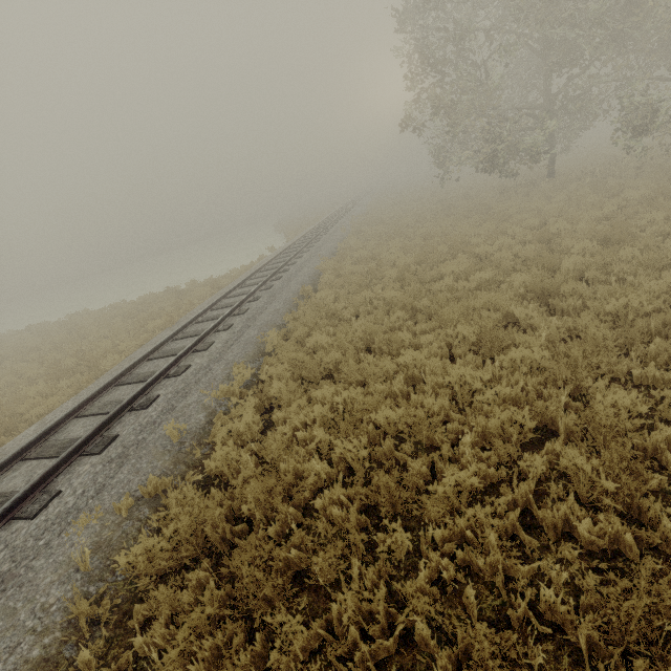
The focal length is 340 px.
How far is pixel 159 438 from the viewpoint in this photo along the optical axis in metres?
6.13

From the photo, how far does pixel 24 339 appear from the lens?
20078mm

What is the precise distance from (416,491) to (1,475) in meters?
7.35

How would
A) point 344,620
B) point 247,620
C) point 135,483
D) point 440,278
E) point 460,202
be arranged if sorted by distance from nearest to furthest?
point 344,620, point 247,620, point 135,483, point 440,278, point 460,202

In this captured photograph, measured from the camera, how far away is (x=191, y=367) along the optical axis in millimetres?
8344

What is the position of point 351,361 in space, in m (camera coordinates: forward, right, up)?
(6.73, 0.33, -0.52)

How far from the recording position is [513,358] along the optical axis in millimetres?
5574

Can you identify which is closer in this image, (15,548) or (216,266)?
(15,548)

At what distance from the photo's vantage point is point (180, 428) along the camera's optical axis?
19.3 ft

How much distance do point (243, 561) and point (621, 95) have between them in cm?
2013

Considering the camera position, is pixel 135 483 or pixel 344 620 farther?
pixel 135 483

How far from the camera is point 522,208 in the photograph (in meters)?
14.6

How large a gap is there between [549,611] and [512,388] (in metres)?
3.06

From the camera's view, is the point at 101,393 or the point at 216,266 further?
the point at 216,266

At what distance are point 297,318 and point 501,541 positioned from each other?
796 centimetres

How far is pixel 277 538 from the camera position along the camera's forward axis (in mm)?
4164

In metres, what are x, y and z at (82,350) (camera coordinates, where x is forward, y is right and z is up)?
(14.14, -10.67, -0.64)

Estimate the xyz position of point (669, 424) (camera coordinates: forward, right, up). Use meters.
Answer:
(4.23, 4.21, -1.12)

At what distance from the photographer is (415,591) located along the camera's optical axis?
3.24 m

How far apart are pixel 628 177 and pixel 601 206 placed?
5285 mm

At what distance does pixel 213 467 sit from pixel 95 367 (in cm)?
935

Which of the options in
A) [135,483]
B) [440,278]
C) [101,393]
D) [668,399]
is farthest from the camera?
[440,278]
